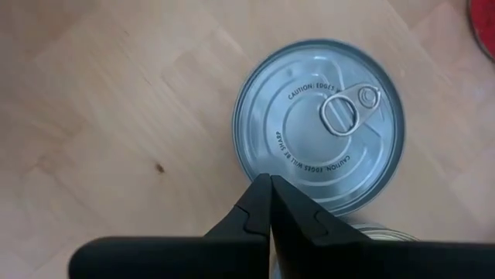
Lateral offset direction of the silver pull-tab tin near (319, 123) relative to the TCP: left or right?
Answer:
I'd say right.
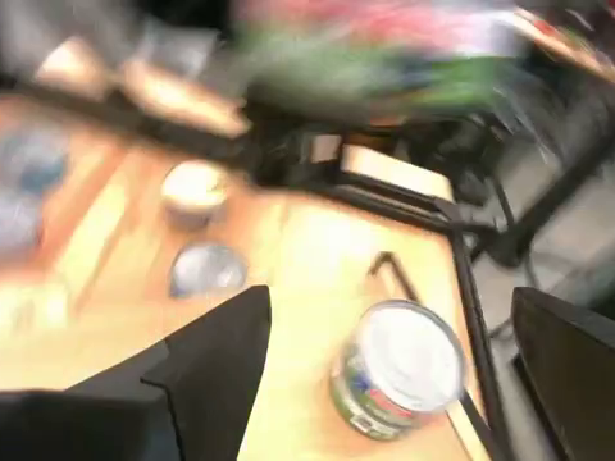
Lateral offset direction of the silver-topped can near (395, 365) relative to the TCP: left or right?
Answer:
I'd say right.
